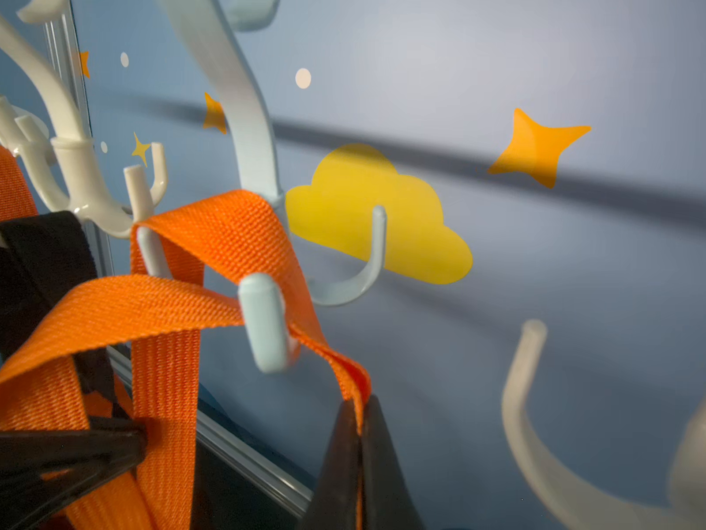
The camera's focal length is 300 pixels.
Measure the straight-line distance from the spot at [519, 157] to the spot at [595, 380]. Use inches.
Answer:
approximately 8.9 in
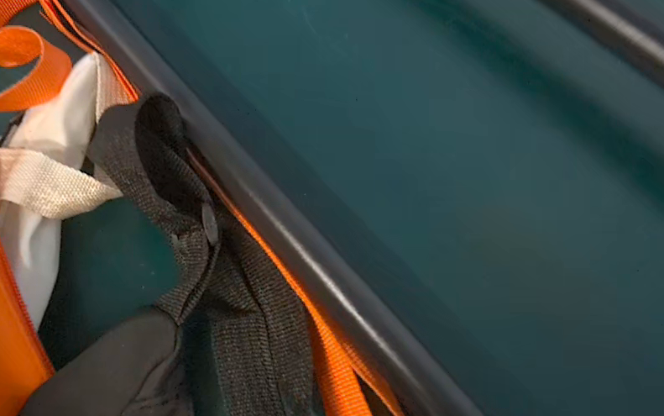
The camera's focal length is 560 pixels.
Measure the straight-line distance from the spot at [6, 384] to the spot at [56, 340]. Use inches.
Answer:
approximately 1.7 in
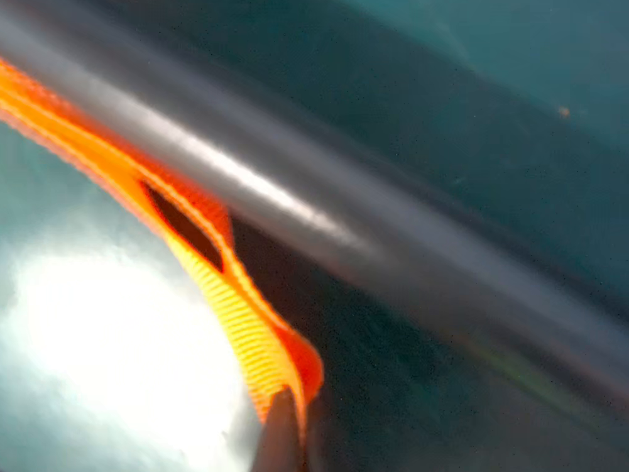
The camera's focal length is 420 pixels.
Measure the straight-line distance from the orange strap at [246, 325] to the spot at [578, 192]. Use inches.
Answer:
approximately 2.9 in
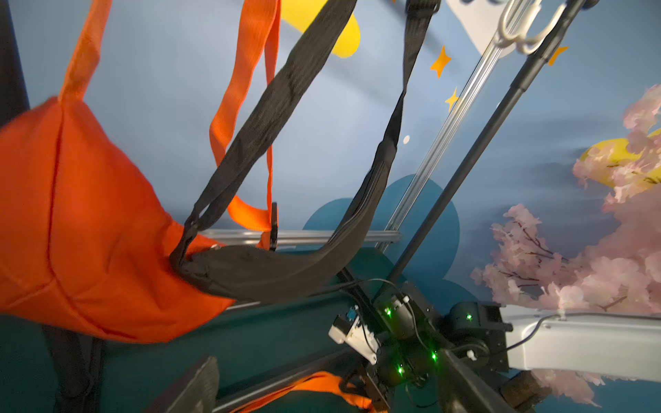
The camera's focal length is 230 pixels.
Measure the straight-line distance from the spot at [216, 381] to the strap at [314, 385]. Use inches.
Answer:
approximately 15.1 in
